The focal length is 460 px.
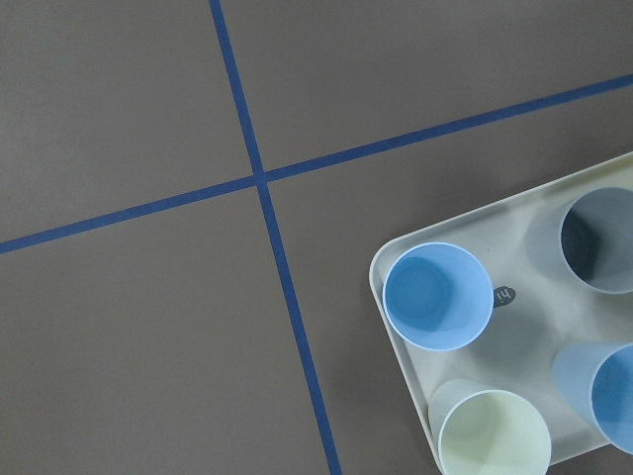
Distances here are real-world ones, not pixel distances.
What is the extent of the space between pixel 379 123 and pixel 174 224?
20.8cm

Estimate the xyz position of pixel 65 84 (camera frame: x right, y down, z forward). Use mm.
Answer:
(-236, -146, 431)

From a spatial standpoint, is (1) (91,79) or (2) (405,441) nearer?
(2) (405,441)

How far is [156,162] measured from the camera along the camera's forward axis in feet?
1.388

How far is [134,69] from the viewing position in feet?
1.413

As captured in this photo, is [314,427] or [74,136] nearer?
[314,427]

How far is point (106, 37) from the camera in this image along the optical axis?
0.434 metres

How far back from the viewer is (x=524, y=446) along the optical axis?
0.326m

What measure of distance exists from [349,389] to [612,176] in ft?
0.988

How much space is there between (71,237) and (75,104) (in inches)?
4.90

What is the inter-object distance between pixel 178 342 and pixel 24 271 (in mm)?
157

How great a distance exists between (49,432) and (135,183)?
0.234m

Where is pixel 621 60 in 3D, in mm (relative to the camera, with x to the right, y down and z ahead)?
(279, -164, 419)

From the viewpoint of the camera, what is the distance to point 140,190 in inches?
16.60

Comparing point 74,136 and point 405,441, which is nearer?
point 405,441

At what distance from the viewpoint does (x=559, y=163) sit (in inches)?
16.27

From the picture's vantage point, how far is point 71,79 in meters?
0.431

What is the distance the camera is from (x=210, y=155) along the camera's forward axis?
1.386ft

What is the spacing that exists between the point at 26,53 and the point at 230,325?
32.3cm

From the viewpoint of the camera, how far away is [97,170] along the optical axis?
1.391ft

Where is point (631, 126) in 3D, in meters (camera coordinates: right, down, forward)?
(0.285, -0.103, 0.414)
